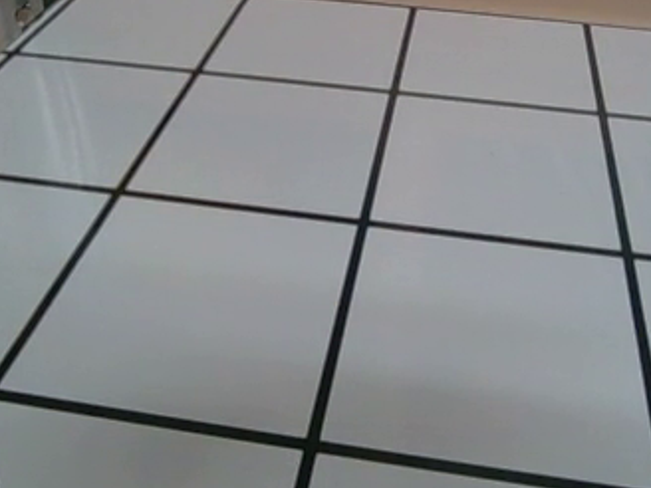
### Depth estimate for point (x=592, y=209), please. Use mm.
311

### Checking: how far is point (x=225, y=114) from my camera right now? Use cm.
36.4

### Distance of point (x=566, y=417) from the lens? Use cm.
23.7

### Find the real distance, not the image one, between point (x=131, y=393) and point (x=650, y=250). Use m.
0.192

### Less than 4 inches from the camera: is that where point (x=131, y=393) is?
No.

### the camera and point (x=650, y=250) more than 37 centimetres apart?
No.

